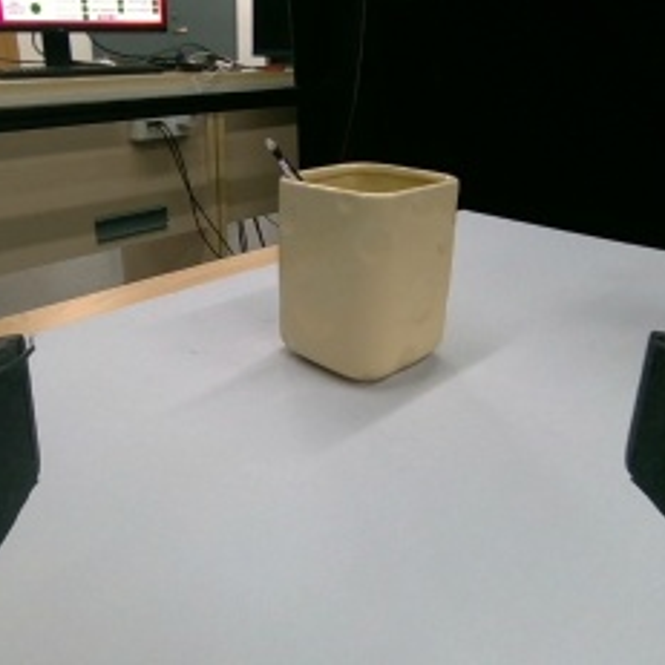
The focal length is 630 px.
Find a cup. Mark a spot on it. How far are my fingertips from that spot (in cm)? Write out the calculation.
Where the fingertips would meet: at (316, 361), depth ≈ 11.4 cm
Cup: at (367, 211), depth ≈ 31.2 cm
Ahead = object depth - fingertip depth = 31.2 - 11.4 = 19.8 cm
Right of the fingertips ≈ 4.2 cm
Down from the fingertips ≈ -6.1 cm
Distance = sqrt(ahead^2 + right^2 + down^2) = sqrt(19.8^2 + 4.2^2 + (-6.1)^2) = 21.1 cm
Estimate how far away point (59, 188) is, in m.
1.469
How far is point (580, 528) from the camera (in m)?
0.248
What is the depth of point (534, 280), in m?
0.508
